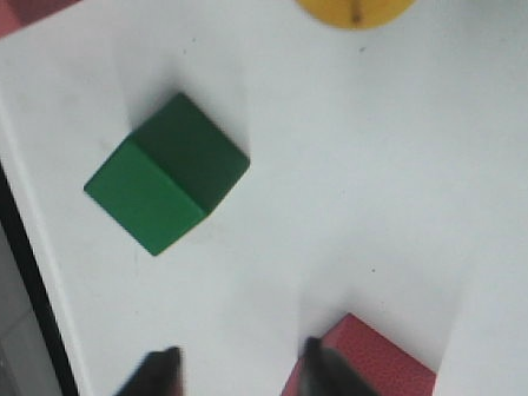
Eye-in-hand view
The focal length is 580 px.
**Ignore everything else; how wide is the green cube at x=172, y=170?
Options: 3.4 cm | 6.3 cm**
6.3 cm

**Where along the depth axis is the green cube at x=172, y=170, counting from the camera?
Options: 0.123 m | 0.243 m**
0.243 m

